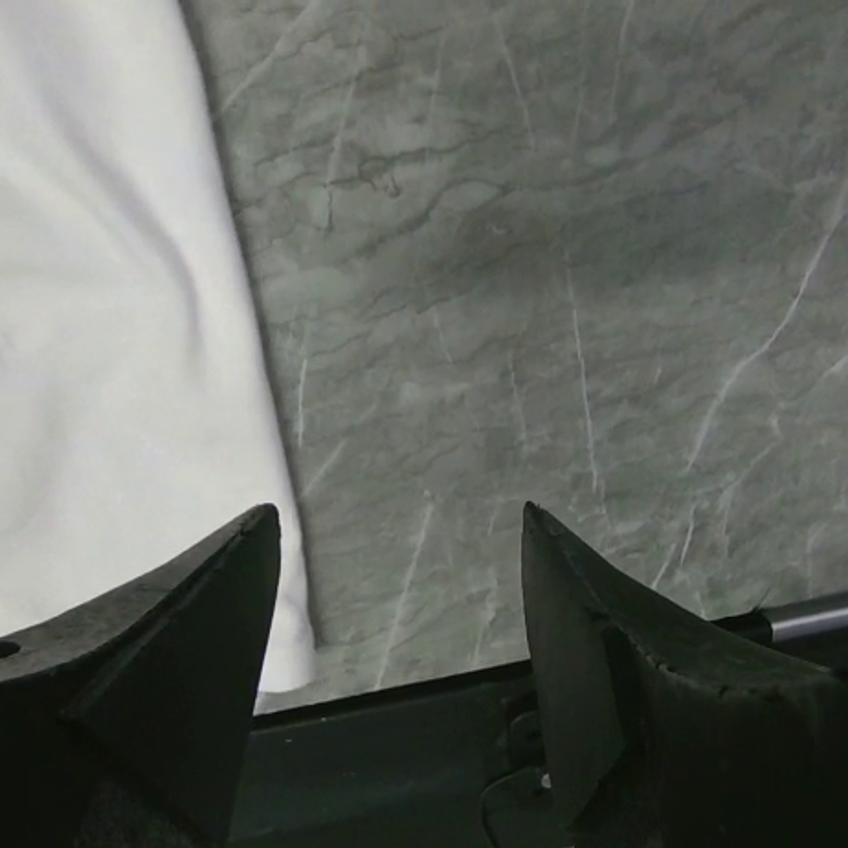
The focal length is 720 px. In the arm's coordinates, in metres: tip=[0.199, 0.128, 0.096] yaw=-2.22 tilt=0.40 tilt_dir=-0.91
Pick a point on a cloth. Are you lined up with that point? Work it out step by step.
Cloth: at (48, 408)
Spot straight below the gripper: (378, 362)
Gap right in the picture: about -0.103 m
Gap up in the picture: about -0.009 m
Picture right, in the arm's axes = (cos(yaw), sin(yaw)) = (cos(-2.22), sin(-2.22)) = (-0.605, -0.797)
Picture up, in the arm's axes = (-sin(yaw), cos(yaw)) = (0.797, -0.605)
Move = gap right * picture right + gap up * picture up = -0.103 * (-0.605, -0.797) + (-0.009) * (0.797, -0.605) = (0.055, 0.088) m
Goal = tip + move = (0.199, 0.128) + (0.055, 0.088) = (0.254, 0.216) m
Distance to move = sqrt(0.055^2 + 0.088^2) = 0.104 m
Lined up (within 0.02 m)? 0.104 >= 0.02, so no
